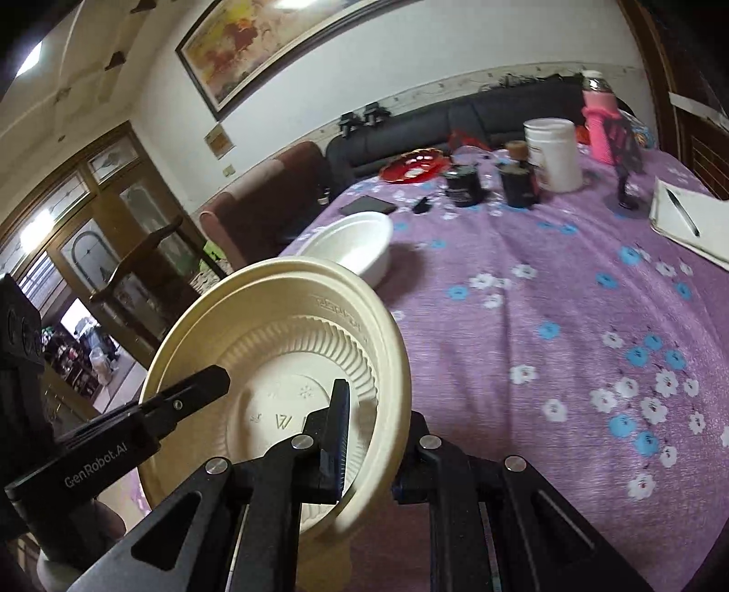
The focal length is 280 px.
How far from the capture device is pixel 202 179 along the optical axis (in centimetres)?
238.8

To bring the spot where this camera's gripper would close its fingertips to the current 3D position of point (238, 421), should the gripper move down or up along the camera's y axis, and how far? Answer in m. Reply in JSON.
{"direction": "down", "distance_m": 0.028}

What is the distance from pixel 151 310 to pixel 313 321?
3.306 m

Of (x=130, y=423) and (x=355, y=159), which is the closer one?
(x=130, y=423)

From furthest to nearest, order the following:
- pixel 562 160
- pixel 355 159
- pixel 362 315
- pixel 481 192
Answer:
pixel 355 159
pixel 481 192
pixel 562 160
pixel 362 315

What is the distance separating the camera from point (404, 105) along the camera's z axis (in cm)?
132.0

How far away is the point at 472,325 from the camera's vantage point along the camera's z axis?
0.784 feet

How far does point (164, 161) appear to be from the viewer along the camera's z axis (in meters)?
2.318

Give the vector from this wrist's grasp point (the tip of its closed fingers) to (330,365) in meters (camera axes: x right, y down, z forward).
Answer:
(-0.017, -0.008, 0.021)

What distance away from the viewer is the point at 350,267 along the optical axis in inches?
15.41

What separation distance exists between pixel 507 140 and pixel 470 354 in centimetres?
134.7

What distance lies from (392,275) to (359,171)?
1406 millimetres

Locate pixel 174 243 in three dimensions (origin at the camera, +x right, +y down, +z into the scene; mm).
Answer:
(-2191, -838, 2695)

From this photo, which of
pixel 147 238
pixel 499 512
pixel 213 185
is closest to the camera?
pixel 499 512

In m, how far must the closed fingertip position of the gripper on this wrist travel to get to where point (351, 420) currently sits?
0.016

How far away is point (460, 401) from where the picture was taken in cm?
19.4

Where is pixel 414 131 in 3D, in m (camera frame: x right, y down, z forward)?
(0.288, -0.965, 1.231)

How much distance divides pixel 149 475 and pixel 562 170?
532 mm

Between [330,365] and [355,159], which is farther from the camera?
[355,159]

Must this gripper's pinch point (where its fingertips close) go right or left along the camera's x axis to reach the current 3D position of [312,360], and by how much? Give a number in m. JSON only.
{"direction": "left", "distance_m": 0.028}

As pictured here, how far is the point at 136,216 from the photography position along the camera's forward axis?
224.1 cm

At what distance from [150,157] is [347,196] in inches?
131.37

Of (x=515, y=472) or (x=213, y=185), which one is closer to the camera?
(x=515, y=472)

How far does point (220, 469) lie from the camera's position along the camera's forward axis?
0.206ft

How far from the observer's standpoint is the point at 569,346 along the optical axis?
176 millimetres

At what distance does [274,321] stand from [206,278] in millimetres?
2460

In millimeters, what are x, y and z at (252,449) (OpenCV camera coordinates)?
(-61, 76, 136)
